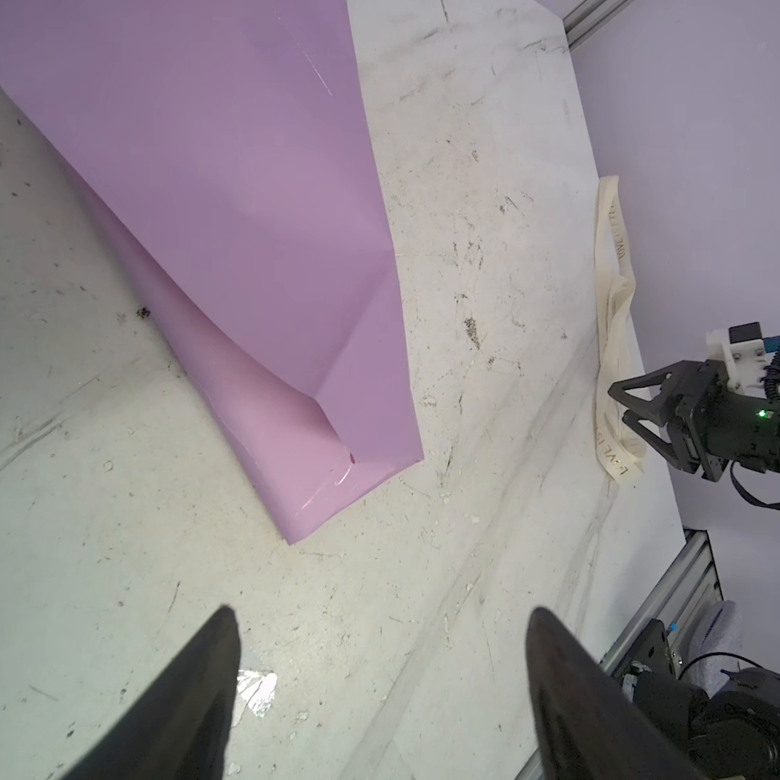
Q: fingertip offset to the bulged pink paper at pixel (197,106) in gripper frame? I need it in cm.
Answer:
Approximately 8.2 centimetres to the left, 10.4 centimetres up and 16.8 centimetres forward.
